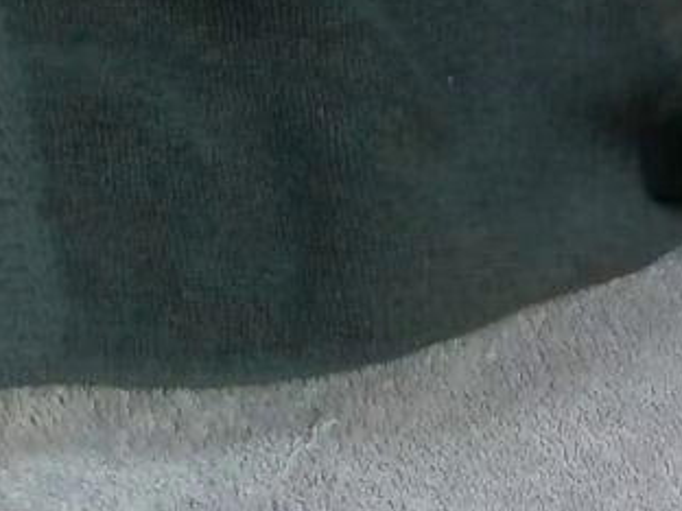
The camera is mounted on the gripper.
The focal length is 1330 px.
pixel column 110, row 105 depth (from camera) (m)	0.322
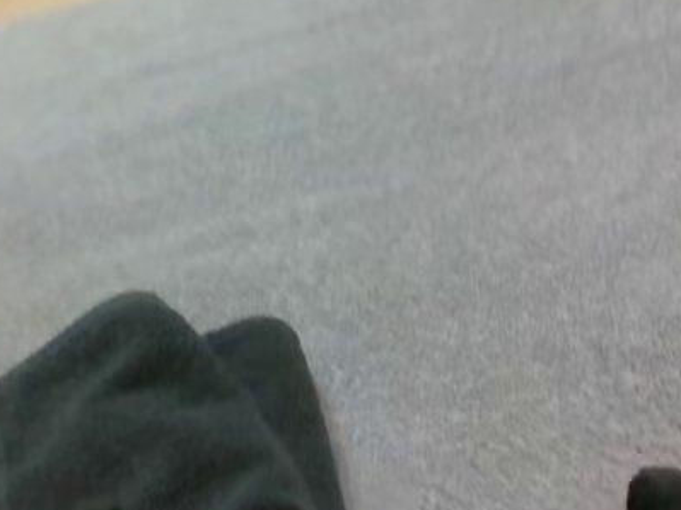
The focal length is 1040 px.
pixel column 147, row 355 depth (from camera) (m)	0.359
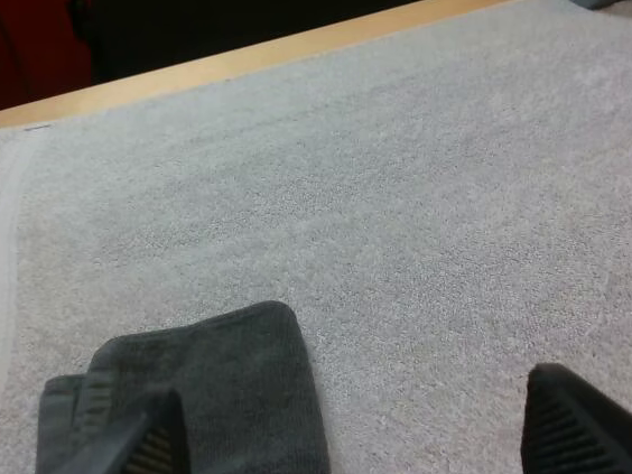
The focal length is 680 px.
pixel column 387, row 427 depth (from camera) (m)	0.349
